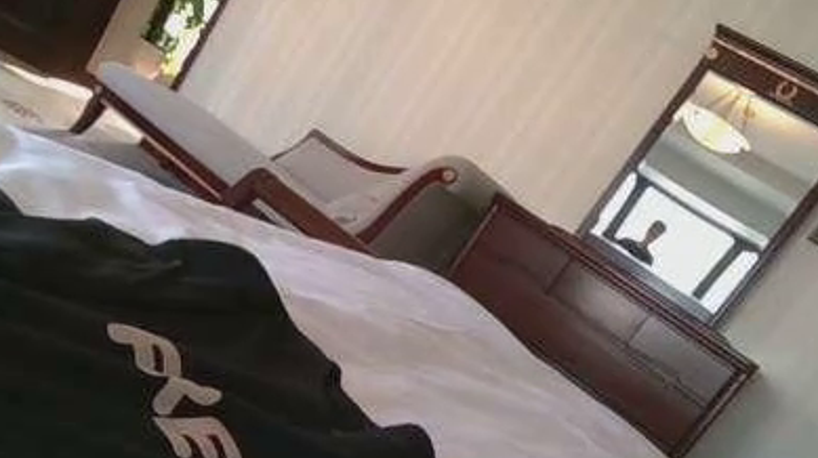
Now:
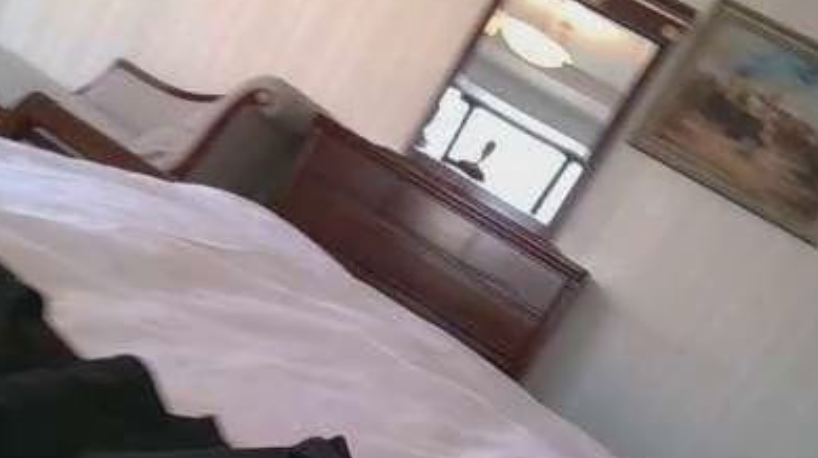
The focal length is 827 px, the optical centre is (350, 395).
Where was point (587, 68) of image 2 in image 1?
[766, 155]
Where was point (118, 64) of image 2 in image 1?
[312, 134]
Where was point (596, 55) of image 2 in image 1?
[776, 142]
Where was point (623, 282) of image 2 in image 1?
[794, 379]
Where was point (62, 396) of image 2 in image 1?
[376, 453]
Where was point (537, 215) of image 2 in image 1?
[703, 301]
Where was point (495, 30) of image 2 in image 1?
[678, 119]
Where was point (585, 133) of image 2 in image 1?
[760, 220]
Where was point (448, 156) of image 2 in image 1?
[615, 235]
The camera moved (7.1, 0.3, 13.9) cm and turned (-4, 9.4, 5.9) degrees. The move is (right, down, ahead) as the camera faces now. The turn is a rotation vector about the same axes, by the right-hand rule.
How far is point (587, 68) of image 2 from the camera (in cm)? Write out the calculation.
Same point in image 1: (766, 155)
Lens distortion: small
Corrected for the turn = (766, 155) rotated by (4, -9.4, -5.9) degrees = (587, 75)
Disparity in y = 75 - 68 = 7 px, too small to triangulate
Depth by eye: about 311.5 cm
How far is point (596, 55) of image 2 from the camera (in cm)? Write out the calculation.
Same point in image 1: (776, 142)
Lens distortion: small
Corrected for the turn = (776, 142) rotated by (4, -9.4, -5.9) degrees = (596, 62)
Disparity in y = 62 - 55 = 7 px, too small to triangulate
Depth by eye: about 309.7 cm
